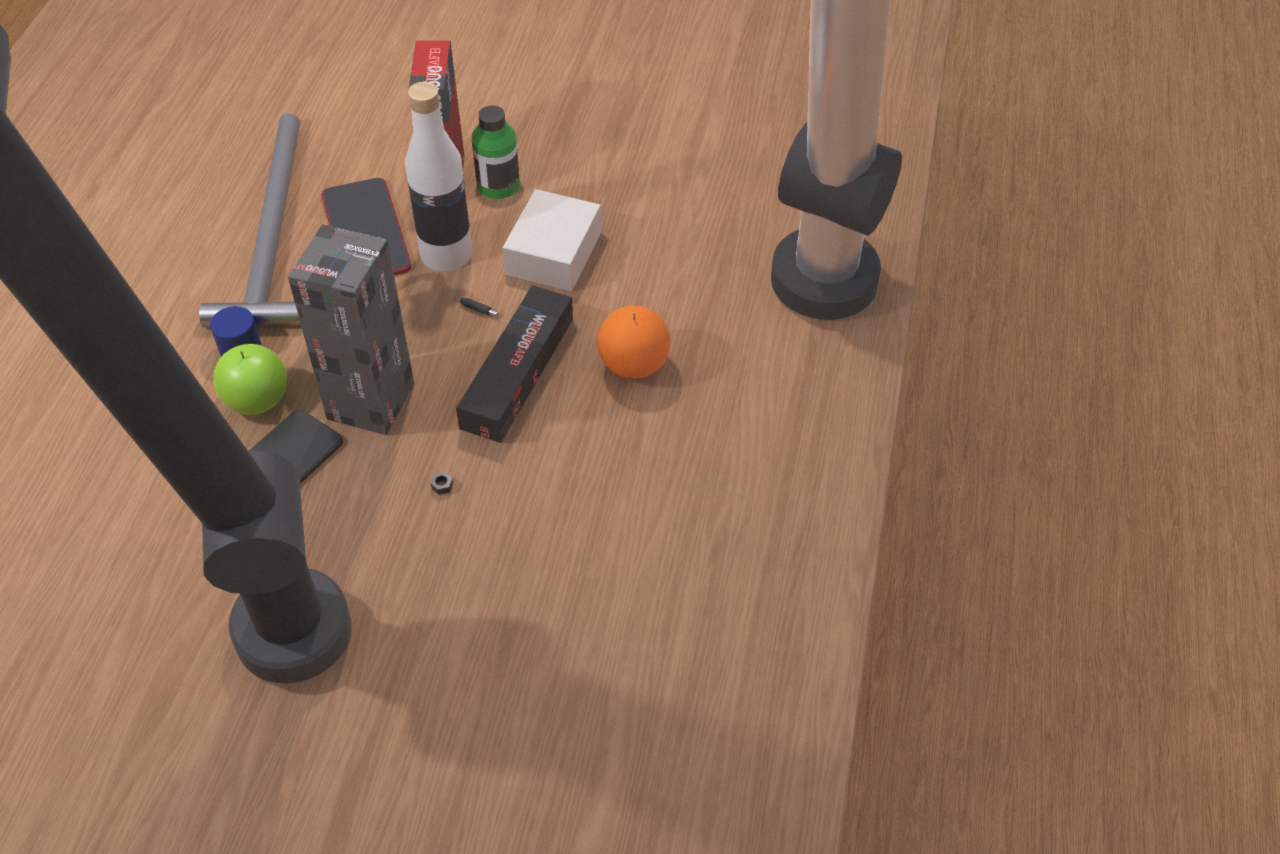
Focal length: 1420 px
The cylinder near (233,328) sits 149 centimetres from the camera.
The depth of the box near (353,327) is 133 centimetres.
The nut near (441,478) is at a depth of 142 centimetres.
From the lens, the hammer near (268,238) is about 160 centimetres away.
The spot at (189,96) appears at a camera distance of 179 centimetres.
The straight-line distance between the hammer near (268,238) and the cylinder near (233,328) is 16 centimetres.
In this image, the depth of the spot at (323,355) is roughly 139 centimetres.
The estimated depth of the spot at (651,373) from the camera is 149 centimetres.
